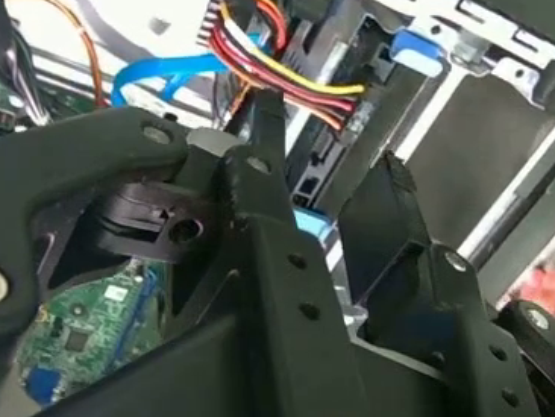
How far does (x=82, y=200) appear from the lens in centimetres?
9.1

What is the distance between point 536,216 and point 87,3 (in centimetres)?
24.8

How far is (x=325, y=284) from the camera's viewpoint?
0.286 feet

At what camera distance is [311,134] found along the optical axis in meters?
0.216

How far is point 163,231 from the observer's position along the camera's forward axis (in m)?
0.108

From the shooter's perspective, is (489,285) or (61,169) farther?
(489,285)

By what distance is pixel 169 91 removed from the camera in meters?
0.297

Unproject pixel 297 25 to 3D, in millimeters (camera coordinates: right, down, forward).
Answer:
(9, -78, 252)

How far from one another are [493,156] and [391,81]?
0.215ft

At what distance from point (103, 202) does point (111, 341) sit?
368mm

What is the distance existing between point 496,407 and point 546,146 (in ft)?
0.502

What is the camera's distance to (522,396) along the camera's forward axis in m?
0.085

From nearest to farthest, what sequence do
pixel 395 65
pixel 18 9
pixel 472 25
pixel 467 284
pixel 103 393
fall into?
pixel 103 393 → pixel 467 284 → pixel 472 25 → pixel 395 65 → pixel 18 9

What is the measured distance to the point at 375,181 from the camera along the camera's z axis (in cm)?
14.7

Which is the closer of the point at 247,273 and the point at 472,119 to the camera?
the point at 247,273

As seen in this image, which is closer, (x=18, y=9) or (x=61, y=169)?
(x=61, y=169)

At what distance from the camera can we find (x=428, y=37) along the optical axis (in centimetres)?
18.9

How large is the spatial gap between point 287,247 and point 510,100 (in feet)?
0.630

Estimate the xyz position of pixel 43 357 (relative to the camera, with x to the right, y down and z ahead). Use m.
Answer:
(-0.172, 0.109, 0.444)

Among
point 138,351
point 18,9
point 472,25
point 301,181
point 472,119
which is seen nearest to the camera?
point 472,25

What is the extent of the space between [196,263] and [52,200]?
0.034m

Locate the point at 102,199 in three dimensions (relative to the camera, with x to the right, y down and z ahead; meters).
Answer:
(-0.030, -0.002, 0.102)

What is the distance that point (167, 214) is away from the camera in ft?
0.350
